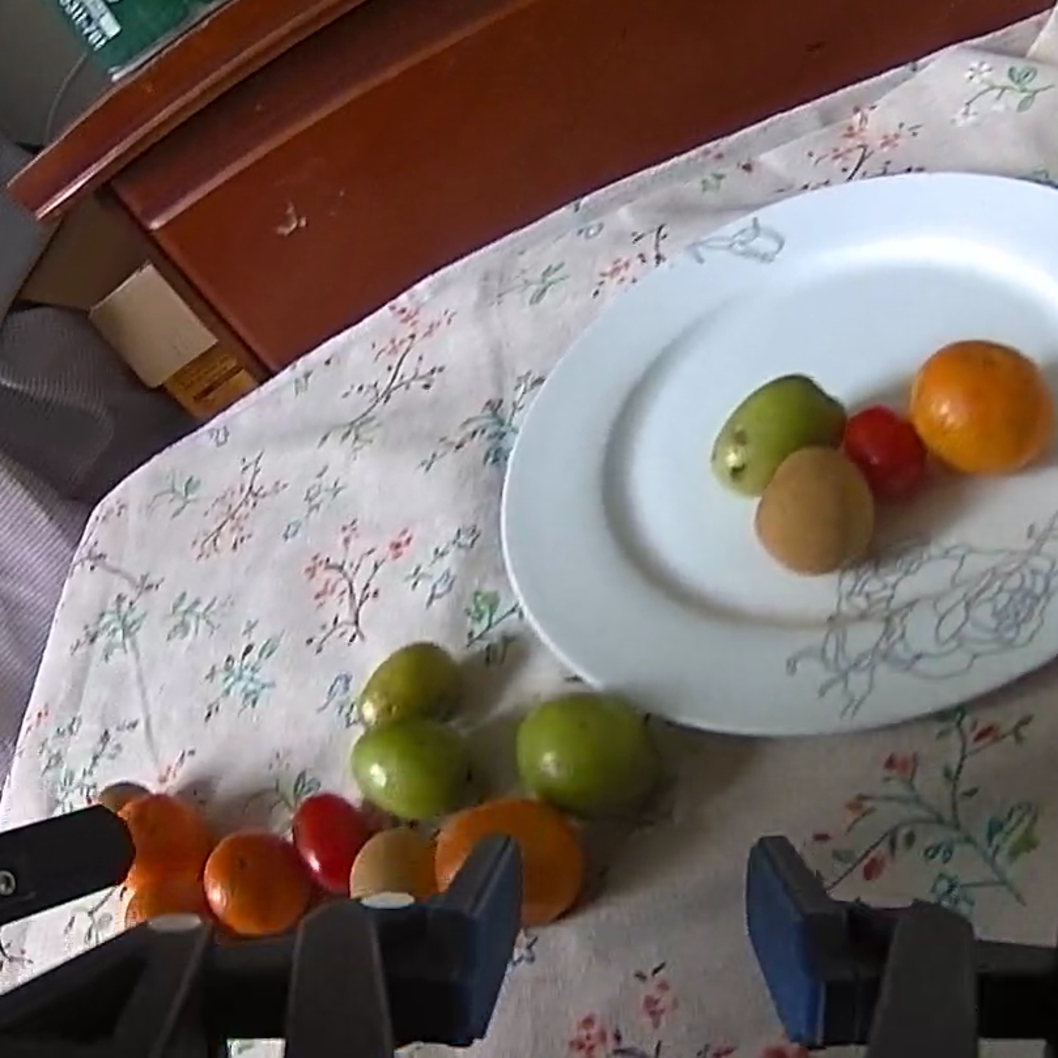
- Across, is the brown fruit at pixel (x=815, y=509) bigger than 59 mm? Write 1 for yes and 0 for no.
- 0
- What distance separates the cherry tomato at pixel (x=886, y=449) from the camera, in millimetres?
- 227 mm.
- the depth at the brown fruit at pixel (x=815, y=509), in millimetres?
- 220 mm.
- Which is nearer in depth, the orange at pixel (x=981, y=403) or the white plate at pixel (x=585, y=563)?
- The orange.
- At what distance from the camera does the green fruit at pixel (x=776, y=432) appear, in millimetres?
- 236 mm.
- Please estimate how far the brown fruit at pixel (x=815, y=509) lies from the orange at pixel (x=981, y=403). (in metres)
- 0.047 m.
